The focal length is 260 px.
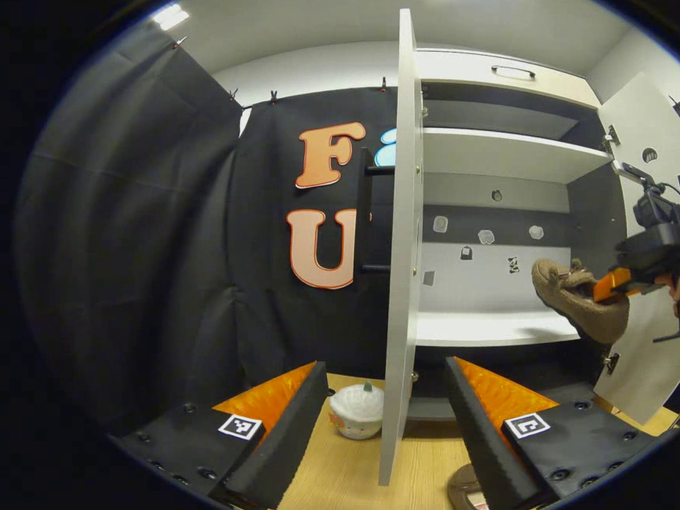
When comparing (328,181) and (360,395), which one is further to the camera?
(328,181)

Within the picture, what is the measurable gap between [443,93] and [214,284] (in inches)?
44.13

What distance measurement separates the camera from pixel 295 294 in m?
1.058

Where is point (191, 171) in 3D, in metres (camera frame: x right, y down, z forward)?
(-0.660, -0.393, 0.895)

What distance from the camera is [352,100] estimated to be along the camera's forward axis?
104.7 centimetres

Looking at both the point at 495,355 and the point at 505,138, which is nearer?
the point at 505,138

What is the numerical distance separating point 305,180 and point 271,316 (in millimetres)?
701

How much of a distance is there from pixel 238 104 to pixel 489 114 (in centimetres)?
137.6

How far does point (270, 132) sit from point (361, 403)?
136.1 cm

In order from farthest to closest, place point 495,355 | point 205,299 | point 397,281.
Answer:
point 205,299 → point 495,355 → point 397,281

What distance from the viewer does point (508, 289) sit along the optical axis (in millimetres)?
589

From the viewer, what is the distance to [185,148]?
84.5 centimetres

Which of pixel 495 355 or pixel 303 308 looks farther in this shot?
pixel 303 308

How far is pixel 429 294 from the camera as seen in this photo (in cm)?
65.8

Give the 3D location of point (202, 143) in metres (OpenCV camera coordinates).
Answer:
(-0.671, -0.568, 0.942)

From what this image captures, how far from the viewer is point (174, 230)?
2.693 feet

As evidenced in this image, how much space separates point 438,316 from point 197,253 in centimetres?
92.0

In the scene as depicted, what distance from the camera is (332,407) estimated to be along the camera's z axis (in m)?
0.476

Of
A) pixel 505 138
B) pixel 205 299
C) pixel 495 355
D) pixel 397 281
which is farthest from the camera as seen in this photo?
pixel 205 299

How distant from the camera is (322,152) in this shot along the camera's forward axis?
104.4cm

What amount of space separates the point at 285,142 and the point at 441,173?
0.819 m

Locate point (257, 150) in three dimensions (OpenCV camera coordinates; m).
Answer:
(-0.446, -0.598, 1.145)

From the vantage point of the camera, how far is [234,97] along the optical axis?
127.3cm
